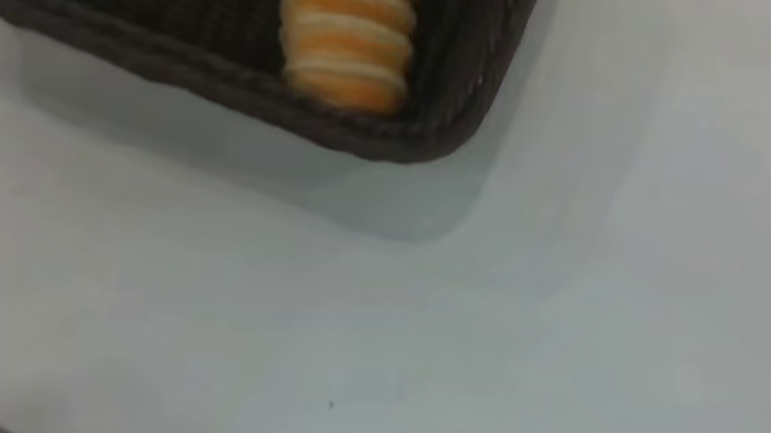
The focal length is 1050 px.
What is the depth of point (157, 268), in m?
0.51
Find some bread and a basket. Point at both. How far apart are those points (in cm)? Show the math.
Bread: at (352, 12), depth ≈ 48.0 cm
Basket: at (451, 81), depth ≈ 45.2 cm
Offset in the image plane ≈ 5.8 cm
Depth offset = 48.0 − 45.2 = 2.8 cm
Straight-line distance = √(offset in the image plane² + depth offset²) = √(5.8² + 2.8²) = 6.4 cm
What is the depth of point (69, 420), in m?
0.48
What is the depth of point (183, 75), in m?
0.43
